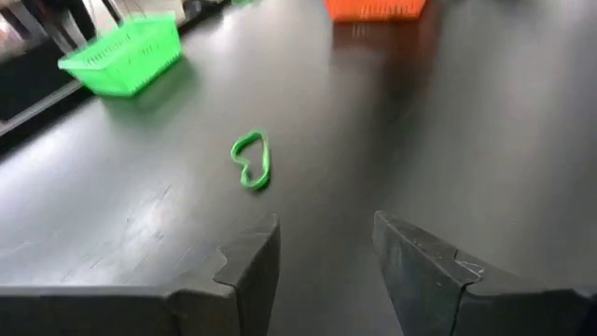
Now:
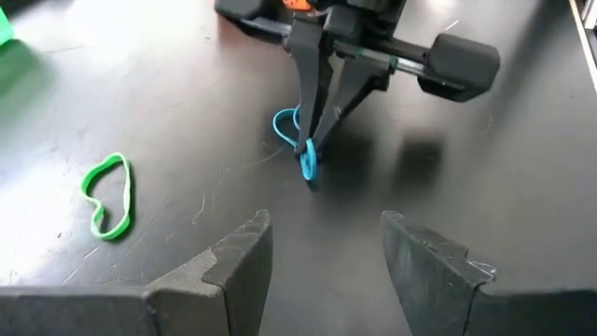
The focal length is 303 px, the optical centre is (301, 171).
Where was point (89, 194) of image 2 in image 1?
[238, 157]
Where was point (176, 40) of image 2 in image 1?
[298, 49]
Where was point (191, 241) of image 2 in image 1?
[317, 193]
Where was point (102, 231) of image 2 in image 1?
[248, 182]
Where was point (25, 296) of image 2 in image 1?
on the gripper
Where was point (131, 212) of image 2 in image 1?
[269, 171]
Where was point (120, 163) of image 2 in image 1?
[260, 138]
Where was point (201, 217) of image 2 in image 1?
[324, 176]
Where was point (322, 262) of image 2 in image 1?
[430, 215]
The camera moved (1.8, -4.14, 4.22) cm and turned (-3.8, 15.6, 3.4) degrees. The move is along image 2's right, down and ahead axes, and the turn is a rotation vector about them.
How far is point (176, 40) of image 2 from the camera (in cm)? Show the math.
In image 1: (298, 49)
Lens distortion: small
With the camera's turn undone = (298, 49) rotated by (3.8, -15.6, -3.4) degrees = (203, 22)
Shift in x = 203 − 176 = 27 px
Pixels from centre = 203 − 301 = -98 px
Depth = (focal length × move right − pixels from centre × move ahead) / shift = (303 × 1.8 − (-98) × 4.22) / 27 = (545.4 − (-413.56)) / 27 = 958.96 / 27 = 35.5 cm
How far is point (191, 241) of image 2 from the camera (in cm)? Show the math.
In image 1: (317, 193)
Lens distortion: small
With the camera's turn undone = (317, 193) rotated by (3.8, -15.6, -3.4) degrees = (234, 175)
Shift in y = 175 − 241 = -66 px
Pixels from centre = 175 − 171 = 4 px
Depth = (focal length × move down − pixels from centre × move ahead) / shift = (303 × (-4.14) − 4 × 4.22) / (-66) = (-1254.42 − 16.88) / (-66) = -1271.3 / (-66) = 19.3 cm
